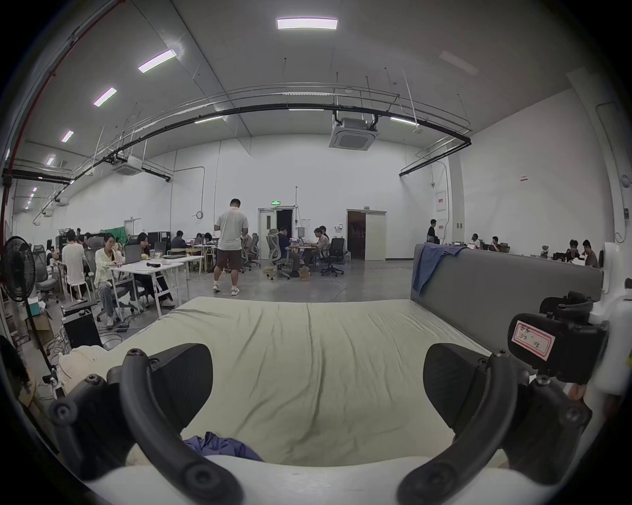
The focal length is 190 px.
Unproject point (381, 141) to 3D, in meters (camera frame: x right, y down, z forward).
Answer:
(2.873, -4.945, 7.078)

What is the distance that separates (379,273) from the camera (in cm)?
519.1

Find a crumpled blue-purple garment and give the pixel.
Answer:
(222, 447)

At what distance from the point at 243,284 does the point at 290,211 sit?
4176 millimetres

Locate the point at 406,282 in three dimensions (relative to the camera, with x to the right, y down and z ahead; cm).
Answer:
(214.7, 71.3, 411.3)

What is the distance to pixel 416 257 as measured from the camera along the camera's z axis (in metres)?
1.450

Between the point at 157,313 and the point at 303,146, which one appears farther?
the point at 303,146

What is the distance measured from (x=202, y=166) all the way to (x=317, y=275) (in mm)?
7055

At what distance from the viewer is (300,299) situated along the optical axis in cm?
309.5

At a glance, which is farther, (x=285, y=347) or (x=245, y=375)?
(x=285, y=347)

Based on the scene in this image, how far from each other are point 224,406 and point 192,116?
7.412 metres

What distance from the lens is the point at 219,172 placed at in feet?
22.676

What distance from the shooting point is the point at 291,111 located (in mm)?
5215

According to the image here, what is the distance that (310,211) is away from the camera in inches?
287.37

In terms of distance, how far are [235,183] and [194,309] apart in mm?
7124

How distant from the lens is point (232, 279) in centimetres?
325.3

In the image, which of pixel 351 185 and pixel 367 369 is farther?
pixel 351 185

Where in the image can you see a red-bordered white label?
[533, 341]

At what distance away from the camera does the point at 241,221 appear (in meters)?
3.163
